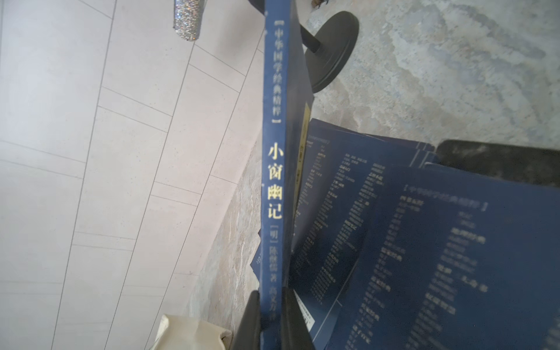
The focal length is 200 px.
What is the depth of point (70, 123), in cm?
38.7
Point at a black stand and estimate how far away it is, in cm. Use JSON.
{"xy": [329, 46], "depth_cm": 30.9}
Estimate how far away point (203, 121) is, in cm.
47.3
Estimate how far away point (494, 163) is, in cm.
10.9
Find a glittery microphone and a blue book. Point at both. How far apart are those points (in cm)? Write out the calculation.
Glittery microphone: pixel (193, 15), depth ≈ 28.0 cm
Blue book: pixel (456, 282), depth ≈ 9.9 cm
Offset across the image ≈ 33.9 cm
Depth offset = 28.0 - 9.9 = 18.1 cm
Total distance = √(offset across the image² + depth offset²) = √(33.9² + 18.1²) = 38.4 cm
